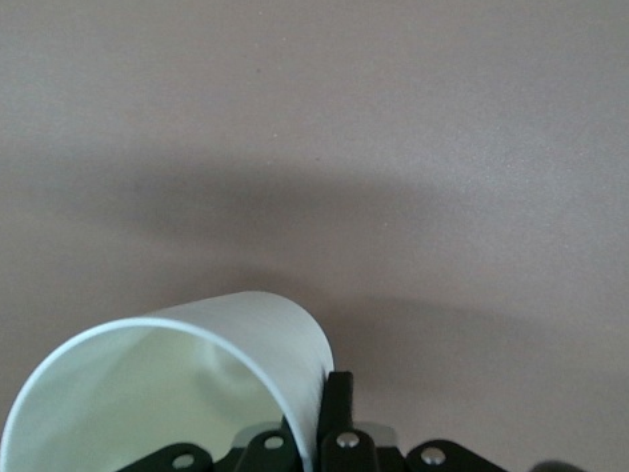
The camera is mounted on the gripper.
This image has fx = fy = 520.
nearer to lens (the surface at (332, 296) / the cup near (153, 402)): the cup near (153, 402)
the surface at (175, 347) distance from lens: 19.4 centimeters
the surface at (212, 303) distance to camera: 17.9 centimeters
